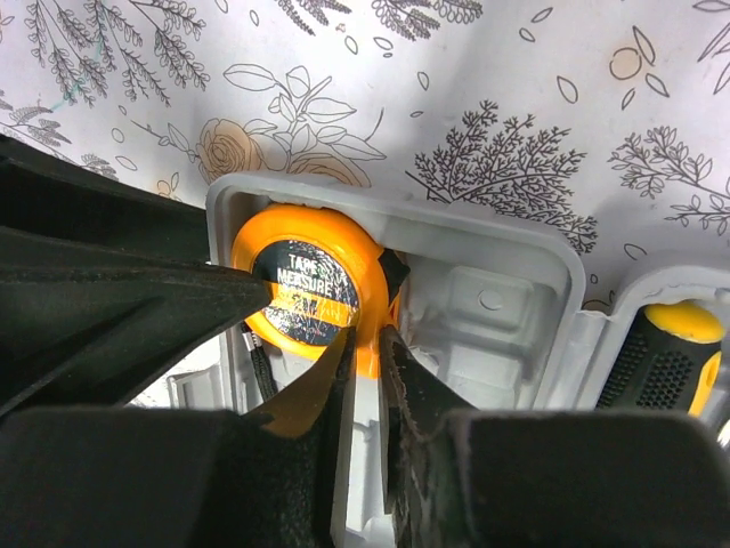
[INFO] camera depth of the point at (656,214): 124 mm
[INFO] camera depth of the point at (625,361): 120 mm
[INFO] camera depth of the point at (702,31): 104 mm
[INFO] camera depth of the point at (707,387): 116 mm
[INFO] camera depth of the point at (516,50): 119 mm
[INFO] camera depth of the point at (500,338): 149 mm
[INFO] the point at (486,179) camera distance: 137 mm
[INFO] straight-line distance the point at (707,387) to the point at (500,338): 57 mm
